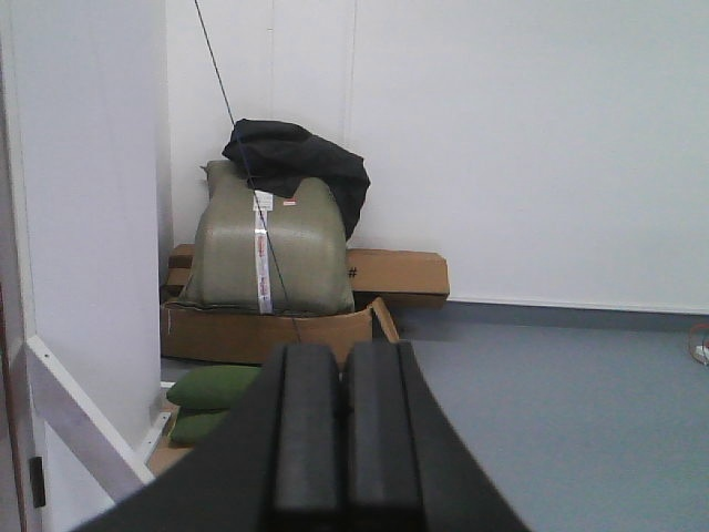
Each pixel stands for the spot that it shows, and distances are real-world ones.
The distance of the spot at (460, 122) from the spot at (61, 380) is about 1.88 m.
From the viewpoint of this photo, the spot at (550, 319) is 2.58 m away.
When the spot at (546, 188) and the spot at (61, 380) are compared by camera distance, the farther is the spot at (546, 188).
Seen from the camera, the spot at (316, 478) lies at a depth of 0.08 m.
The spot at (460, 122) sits 2.36 m from the camera.
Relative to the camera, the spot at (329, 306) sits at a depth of 1.96 m.
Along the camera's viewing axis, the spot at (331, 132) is 2.39 m out.
